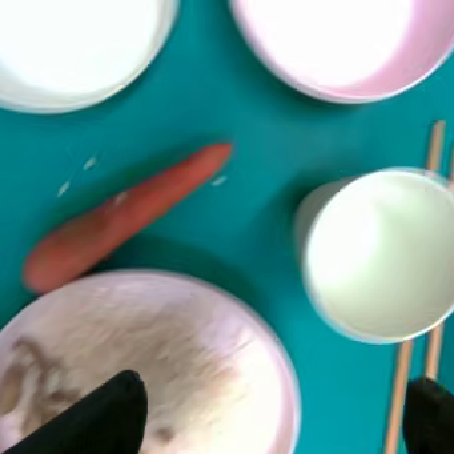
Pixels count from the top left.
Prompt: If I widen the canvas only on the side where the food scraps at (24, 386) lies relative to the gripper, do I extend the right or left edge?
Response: Left

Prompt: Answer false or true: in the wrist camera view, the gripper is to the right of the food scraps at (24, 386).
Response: True

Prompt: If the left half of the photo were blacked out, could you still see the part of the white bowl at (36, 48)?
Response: No

